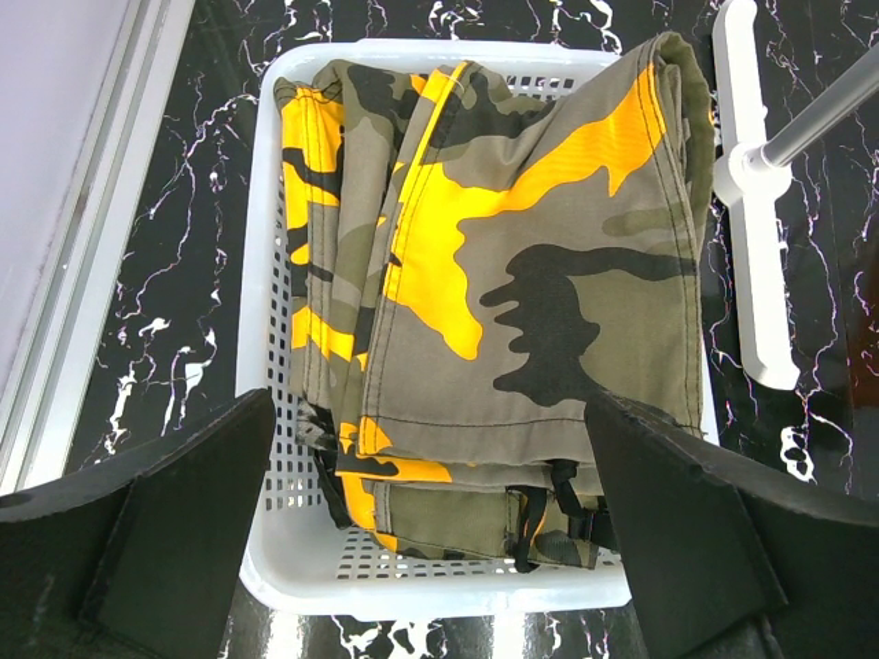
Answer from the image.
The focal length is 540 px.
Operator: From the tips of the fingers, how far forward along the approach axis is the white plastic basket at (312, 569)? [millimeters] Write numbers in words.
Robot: six millimetres
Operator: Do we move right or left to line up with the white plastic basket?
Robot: left
